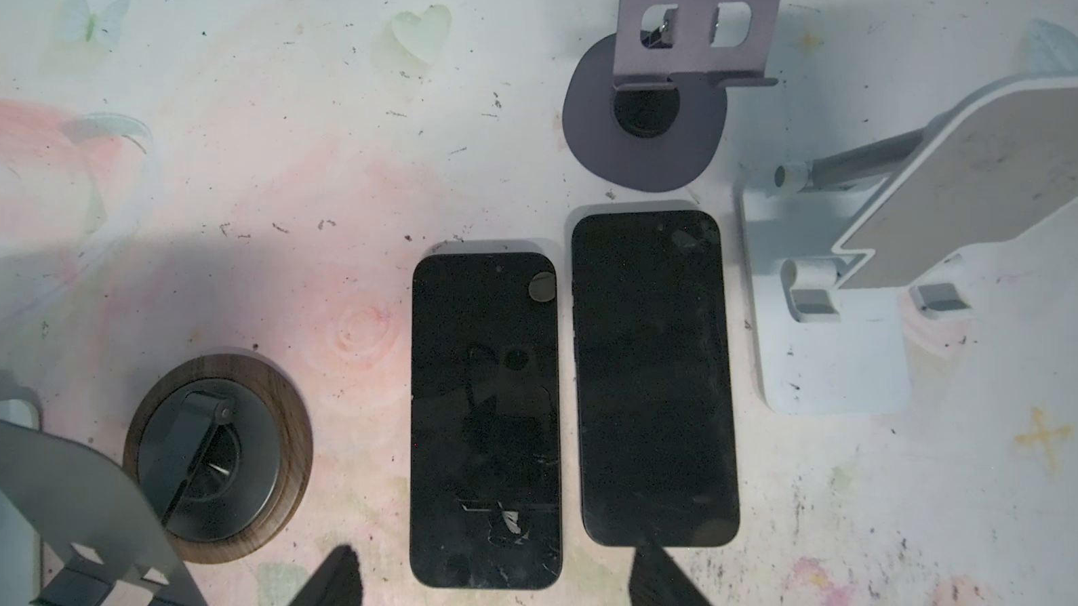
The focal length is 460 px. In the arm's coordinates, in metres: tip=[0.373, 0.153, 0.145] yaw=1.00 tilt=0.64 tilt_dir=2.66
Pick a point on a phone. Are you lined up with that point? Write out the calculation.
Phone: at (485, 307)
Where the gripper would land, going straight down: (503, 463)
Error right in the picture ≈ -0.009 m
Error up in the picture ≈ 0.070 m
Picture right, in the arm's axes = (cos(yaw), sin(yaw)) = (cos(1.00), sin(1.00)) = (0.540, 0.841)
Picture up, in the arm's axes = (-sin(yaw), cos(yaw)) = (-0.841, 0.540)
Move = error right × picture right + error up × picture up = -0.009 × (0.540, 0.841) + 0.070 × (-0.841, 0.540) = (-0.064, 0.030) m
Target = tip + move = (0.373, 0.153) + (-0.064, 0.030) = (0.309, 0.183) m
Length of the move = √((-0.064)² + 0.030²) = 0.071 m
Lined up (within 0.02 m)? 0.071 ≥ 0.02, so no
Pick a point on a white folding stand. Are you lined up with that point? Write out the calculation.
White folding stand: at (860, 222)
Where the gripper would land, going straight down: (503, 463)
Error right in the picture ≈ 0.122 m
Error up in the picture ≈ 0.086 m
Picture right, in the arm's axes = (cos(yaw), sin(yaw)) = (cos(1.00), sin(1.00)) = (0.540, 0.841)
Picture up, in the arm's axes = (-sin(yaw), cos(yaw)) = (-0.841, 0.540)
Move = error right × picture right + error up × picture up = 0.122 × (0.540, 0.841) + 0.086 × (-0.841, 0.540) = (-0.006, 0.149) m
Target = tip + move = (0.373, 0.153) + (-0.006, 0.149) = (0.367, 0.302) m
Length of the move = √((-0.006)² + 0.149²) = 0.149 m
Lined up (within 0.02 m)? 0.149 ≥ 0.02, so no
